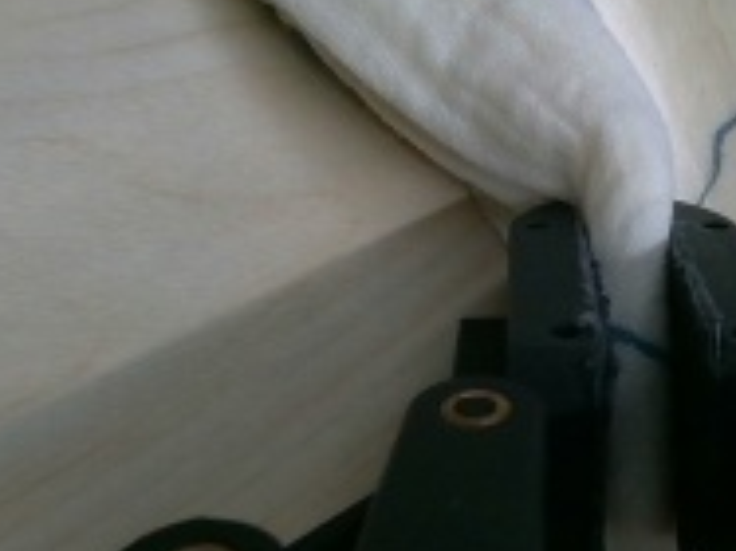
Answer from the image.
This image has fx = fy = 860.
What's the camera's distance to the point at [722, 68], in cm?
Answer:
10.3cm.
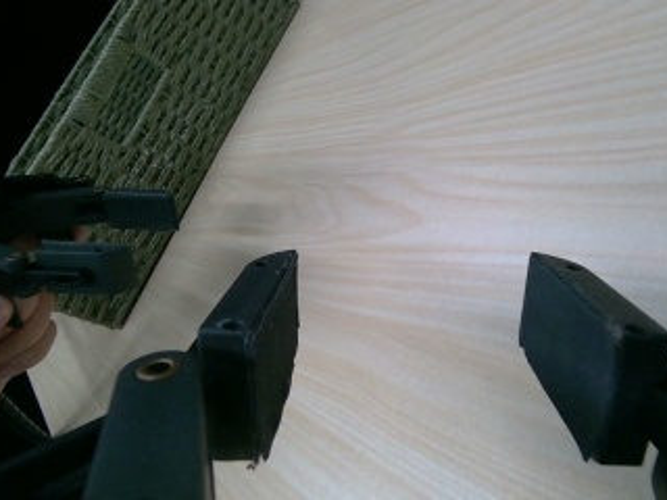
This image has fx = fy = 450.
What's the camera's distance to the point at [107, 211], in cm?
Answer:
26.9cm.
